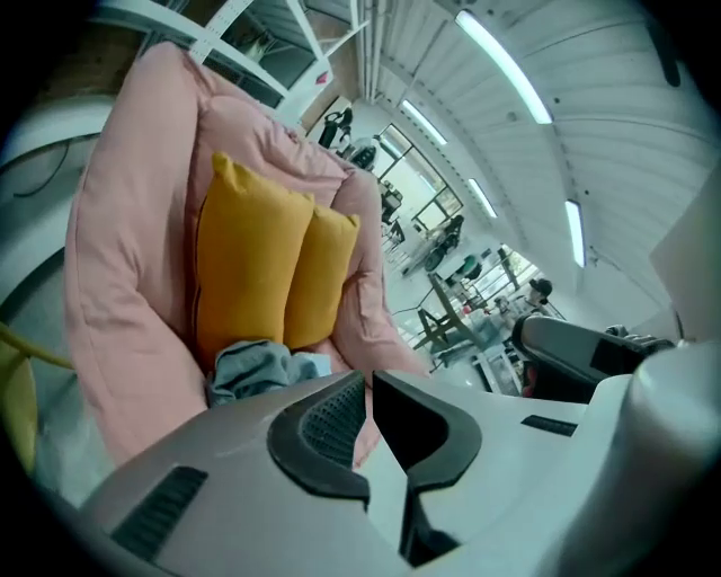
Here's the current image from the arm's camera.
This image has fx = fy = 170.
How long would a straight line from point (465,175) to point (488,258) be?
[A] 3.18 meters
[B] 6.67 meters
[A] 3.18 meters
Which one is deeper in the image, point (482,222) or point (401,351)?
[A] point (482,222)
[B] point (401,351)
[A] point (482,222)
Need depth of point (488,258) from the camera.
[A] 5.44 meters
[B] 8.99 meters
[A] 5.44 meters
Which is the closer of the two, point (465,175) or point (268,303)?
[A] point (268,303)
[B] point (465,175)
[A] point (268,303)
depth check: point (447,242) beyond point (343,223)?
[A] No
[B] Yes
[B] Yes
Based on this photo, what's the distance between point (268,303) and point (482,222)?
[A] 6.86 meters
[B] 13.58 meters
[A] 6.86 meters
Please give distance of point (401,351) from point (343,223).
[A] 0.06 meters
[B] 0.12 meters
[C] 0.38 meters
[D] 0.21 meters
[C] 0.38 meters
